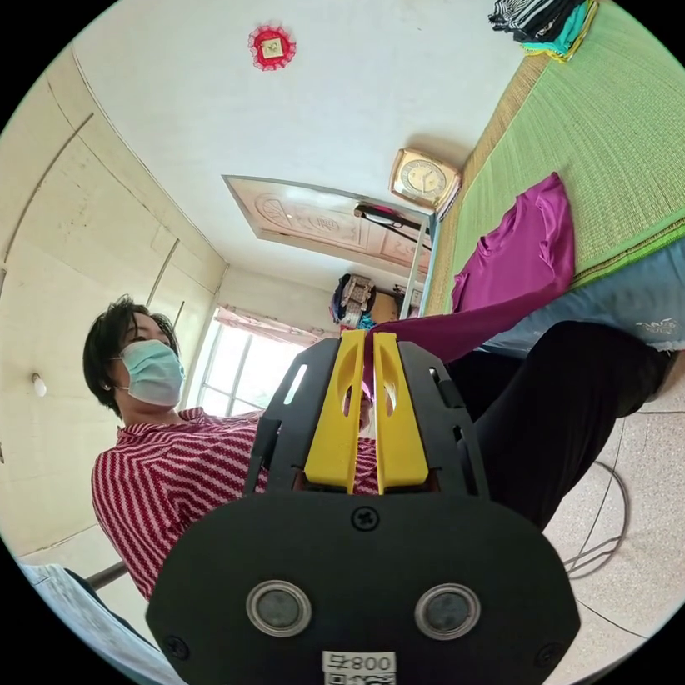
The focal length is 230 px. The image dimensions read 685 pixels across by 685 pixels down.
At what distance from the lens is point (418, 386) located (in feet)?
0.273

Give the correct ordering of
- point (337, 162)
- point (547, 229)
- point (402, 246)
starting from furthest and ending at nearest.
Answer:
1. point (402, 246)
2. point (337, 162)
3. point (547, 229)

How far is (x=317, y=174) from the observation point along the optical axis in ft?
3.402

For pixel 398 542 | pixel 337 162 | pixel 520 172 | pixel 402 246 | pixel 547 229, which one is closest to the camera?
pixel 398 542

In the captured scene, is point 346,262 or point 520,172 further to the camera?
point 346,262

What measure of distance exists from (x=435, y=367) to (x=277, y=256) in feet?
7.683

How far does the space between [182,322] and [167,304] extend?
12.87 inches

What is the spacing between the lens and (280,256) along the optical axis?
2.138m

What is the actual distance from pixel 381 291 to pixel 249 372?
5.975ft

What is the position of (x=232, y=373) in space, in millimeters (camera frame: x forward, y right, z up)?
(2758, -1377, -387)

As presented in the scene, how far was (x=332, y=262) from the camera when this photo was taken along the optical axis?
1967 mm

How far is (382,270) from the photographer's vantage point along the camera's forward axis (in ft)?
6.033

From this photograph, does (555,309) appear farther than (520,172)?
No

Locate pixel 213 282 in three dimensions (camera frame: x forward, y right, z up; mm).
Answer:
(2531, -1549, 701)

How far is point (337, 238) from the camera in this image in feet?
5.621

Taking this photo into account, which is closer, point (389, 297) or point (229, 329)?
point (389, 297)

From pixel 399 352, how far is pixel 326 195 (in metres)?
1.396

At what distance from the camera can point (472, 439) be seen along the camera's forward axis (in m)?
0.065

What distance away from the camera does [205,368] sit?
274.2cm

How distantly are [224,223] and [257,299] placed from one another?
1.009 metres

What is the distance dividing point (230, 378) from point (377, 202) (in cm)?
257.6

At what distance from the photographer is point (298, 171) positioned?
41.03 inches

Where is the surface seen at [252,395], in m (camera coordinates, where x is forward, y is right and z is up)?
(2.712, -1.097, -0.638)
